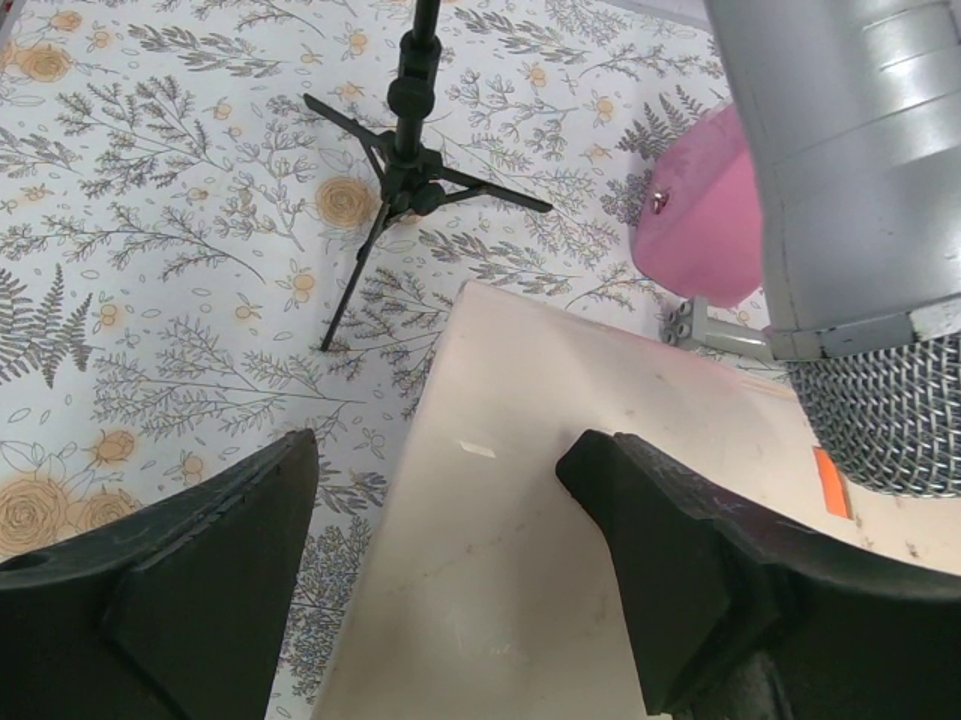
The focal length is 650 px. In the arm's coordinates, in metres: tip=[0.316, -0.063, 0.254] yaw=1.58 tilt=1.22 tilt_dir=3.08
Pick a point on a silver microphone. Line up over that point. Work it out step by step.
Silver microphone: pixel (930, 278)
Where the gripper would land: (451, 450)
Gap right in the picture ≈ 0.060 m
Gap up in the picture ≈ 0.012 m
Picture right, in the arm's axes = (cos(yaw), sin(yaw)) = (cos(1.58), sin(1.58)) = (-0.009, 1.000)
Picture up, in the arm's axes = (-sin(yaw), cos(yaw)) = (-1.000, -0.009)
Move = gap right × picture right + gap up × picture up = 0.060 × (-0.009, 1.000) + 0.012 × (-1.000, -0.009) = (-0.013, 0.060) m
Target = tip + move = (0.316, -0.063) + (-0.013, 0.060) = (0.303, -0.003) m
Length of the move = √((-0.013)² + 0.060²) = 0.061 m
Lined up before moving (within 0.02 m)? 0.061 ≥ 0.02, so no
